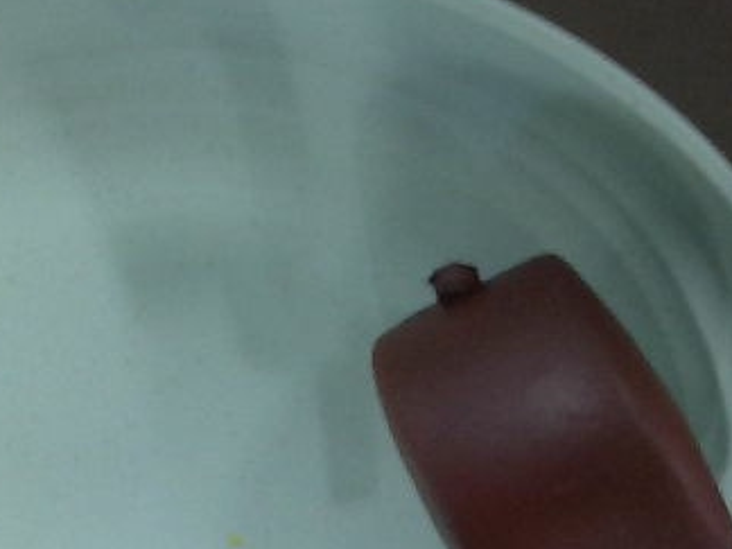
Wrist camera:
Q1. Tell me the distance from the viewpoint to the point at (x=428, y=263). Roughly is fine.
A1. ~16 cm

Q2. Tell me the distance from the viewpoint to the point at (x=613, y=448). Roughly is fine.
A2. ~13 cm

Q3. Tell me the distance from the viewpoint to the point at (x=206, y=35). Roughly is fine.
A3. ~14 cm

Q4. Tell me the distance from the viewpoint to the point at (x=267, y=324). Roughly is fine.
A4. ~16 cm

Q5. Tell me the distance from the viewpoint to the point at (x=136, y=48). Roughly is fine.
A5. ~14 cm

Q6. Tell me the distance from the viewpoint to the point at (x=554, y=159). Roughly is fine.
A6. ~15 cm

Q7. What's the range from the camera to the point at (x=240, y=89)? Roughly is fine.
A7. ~14 cm

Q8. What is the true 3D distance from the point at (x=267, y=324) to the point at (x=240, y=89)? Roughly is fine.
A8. ~4 cm

